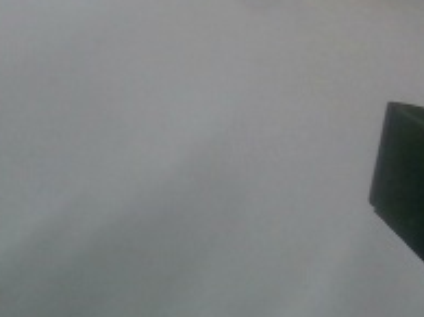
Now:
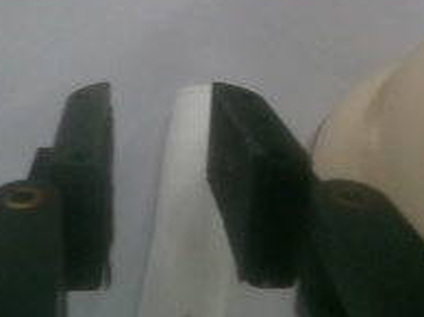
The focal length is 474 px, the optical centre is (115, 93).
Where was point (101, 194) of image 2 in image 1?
on the gripper
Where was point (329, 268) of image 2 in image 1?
on the gripper
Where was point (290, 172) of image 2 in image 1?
on the gripper
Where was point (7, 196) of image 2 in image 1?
on the gripper
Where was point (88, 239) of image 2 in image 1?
on the gripper
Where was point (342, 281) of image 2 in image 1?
on the gripper
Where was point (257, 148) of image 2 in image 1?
on the gripper
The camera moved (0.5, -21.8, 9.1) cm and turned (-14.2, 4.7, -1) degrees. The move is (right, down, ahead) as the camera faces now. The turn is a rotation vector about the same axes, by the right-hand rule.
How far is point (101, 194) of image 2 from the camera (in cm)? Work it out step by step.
Match in image 1: it moves with the camera, so can't triangulate
Estimated depth ≈ 7.2 cm
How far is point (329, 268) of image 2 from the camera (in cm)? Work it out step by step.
Match in image 1: it moves with the camera, so can't triangulate
Estimated depth ≈ 6.2 cm
